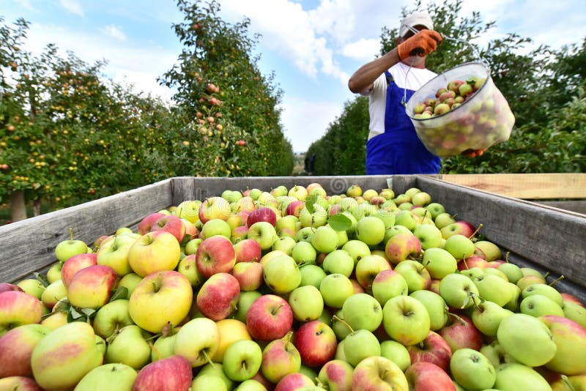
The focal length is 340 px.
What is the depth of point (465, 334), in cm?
49.3
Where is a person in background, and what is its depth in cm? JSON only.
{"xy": [392, 99], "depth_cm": 127.7}
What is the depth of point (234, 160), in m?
1.82
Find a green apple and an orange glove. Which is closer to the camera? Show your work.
Green apple: pixel (527, 340), depth ≈ 42.7 cm
Orange glove: pixel (420, 44), depth ≈ 106.2 cm
Comparison: 42.7 < 106.2
Closer to the camera: green apple
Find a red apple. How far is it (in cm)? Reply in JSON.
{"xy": [218, 296], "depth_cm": 49.4}
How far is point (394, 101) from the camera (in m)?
1.27
